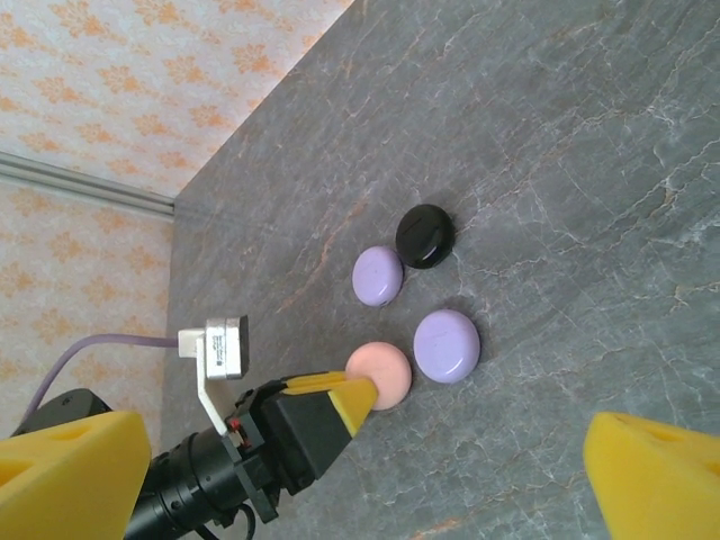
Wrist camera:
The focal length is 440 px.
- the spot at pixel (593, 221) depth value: 25.2 cm
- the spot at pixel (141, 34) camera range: 53.8 cm
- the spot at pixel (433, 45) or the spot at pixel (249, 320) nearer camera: the spot at pixel (433, 45)
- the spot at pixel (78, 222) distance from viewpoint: 79.3 cm
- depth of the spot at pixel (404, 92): 39.6 cm
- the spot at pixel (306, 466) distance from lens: 28.7 cm
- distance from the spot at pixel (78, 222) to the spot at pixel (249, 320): 48.0 cm
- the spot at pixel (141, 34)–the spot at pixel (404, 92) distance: 36.7 cm
